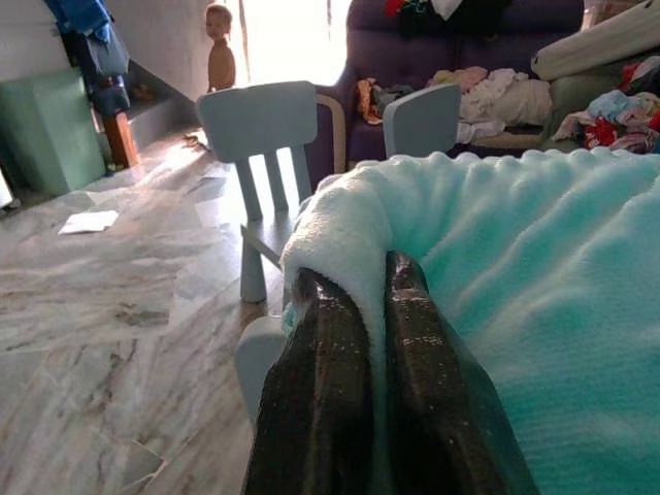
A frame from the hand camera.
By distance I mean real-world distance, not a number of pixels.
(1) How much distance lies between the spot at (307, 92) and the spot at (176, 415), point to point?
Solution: About 90.8 centimeters apart.
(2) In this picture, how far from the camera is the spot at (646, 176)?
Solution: The depth is 11.9 centimeters.
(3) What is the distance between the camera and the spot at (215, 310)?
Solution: Estimated at 128.0 centimeters.
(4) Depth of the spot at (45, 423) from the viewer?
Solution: The spot at (45, 423) sits about 97.9 centimeters away.
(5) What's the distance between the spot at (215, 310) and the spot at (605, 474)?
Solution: That's roughly 128.6 centimeters.
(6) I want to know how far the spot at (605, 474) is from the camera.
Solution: About 6.9 centimeters.
